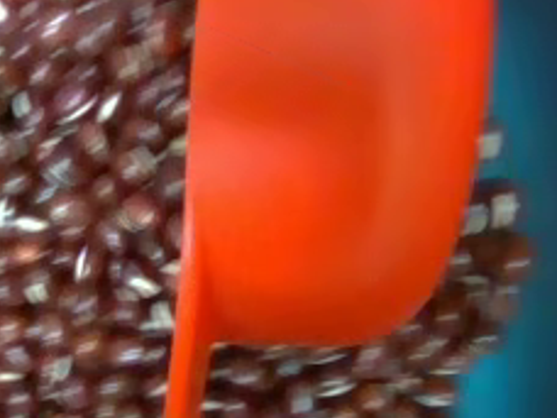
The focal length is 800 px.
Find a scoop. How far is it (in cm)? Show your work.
Location: (345, 20)
Endpoints: (182, 274), (425, 295)
Span in the image = √((425 - 182)² + (295 - 274)²) = 244 px
True span ≈ 2.9 cm
Distance = focal length × true span / span in the image = 800 × 2.9 / 244 = 9.5 cm
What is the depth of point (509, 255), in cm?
12.8
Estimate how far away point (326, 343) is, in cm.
10.0
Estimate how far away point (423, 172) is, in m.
0.088
